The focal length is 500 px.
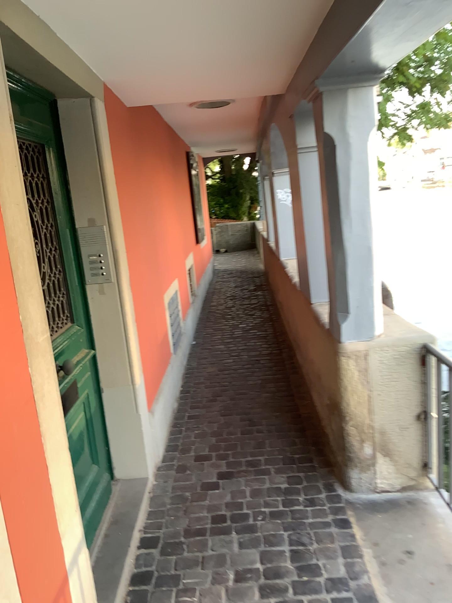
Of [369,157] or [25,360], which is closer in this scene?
[25,360]

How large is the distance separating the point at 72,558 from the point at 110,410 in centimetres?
109

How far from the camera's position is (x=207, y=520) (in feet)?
7.58

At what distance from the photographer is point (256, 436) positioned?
3.07 meters

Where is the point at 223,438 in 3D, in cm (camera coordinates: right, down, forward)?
(-2, 84, 307)

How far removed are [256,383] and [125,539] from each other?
1.88 m

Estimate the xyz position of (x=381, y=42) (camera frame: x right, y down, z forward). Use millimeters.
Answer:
(494, -823, 1612)

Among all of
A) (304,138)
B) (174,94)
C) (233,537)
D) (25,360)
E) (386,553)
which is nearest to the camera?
(25,360)

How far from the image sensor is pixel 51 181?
84.8 inches

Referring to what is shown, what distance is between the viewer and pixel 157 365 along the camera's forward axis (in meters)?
3.46

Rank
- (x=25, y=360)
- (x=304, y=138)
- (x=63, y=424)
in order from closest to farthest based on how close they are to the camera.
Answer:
(x=25, y=360)
(x=63, y=424)
(x=304, y=138)

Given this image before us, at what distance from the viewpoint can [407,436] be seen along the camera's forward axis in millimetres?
2373

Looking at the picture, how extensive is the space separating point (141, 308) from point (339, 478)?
4.62ft

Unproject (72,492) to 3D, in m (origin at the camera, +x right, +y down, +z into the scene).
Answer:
(-0.47, 0.59, 1.53)

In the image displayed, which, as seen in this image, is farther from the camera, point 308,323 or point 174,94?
point 308,323

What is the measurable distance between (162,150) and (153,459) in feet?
9.33

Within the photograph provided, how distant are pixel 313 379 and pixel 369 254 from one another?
138 cm

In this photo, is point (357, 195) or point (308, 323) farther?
point (308, 323)

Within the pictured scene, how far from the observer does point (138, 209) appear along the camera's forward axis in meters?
3.05

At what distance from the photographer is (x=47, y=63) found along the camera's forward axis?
1.71 m

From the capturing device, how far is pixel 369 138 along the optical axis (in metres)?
2.15

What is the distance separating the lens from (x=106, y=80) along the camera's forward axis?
95.3 inches

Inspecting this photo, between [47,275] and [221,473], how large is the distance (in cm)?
140
